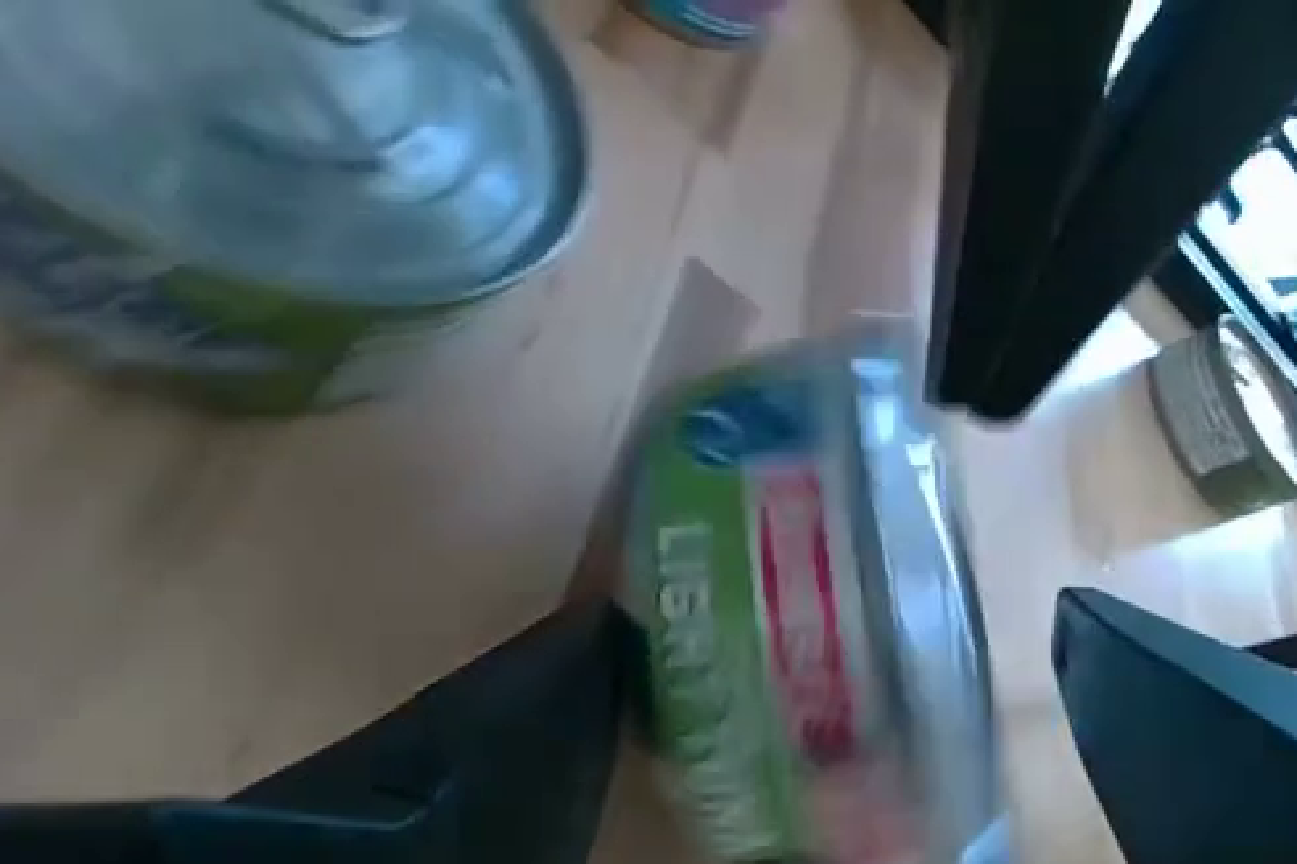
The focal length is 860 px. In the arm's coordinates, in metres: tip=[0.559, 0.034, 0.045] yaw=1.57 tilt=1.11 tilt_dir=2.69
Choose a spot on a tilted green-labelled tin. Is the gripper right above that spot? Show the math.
Tilted green-labelled tin: pixel (820, 648)
Going straight down, the gripper lands at: (855, 621)
Gap right in the image ≈ -0.013 m
Gap up in the image ≈ -0.009 m
Image right, in the arm's axes = (cos(yaw), sin(yaw)) = (cos(1.57), sin(1.57)) = (0.001, 1.000)
Image up, in the arm's axes = (-sin(yaw), cos(yaw)) = (-1.000, 0.001)
Move = gap right · image right + gap up · image up = -0.013 · (0.001, 1.000) + (-0.009) · (-1.000, 0.001) = (0.009, -0.013) m
New position = tip + move = (0.559, 0.034) + (0.009, -0.013) = (0.568, 0.021) m
Distance to move = √(0.009² + (-0.013)²) = 0.016 m
Lined up (within 0.02 m)? 0.016 < 0.02, so yes
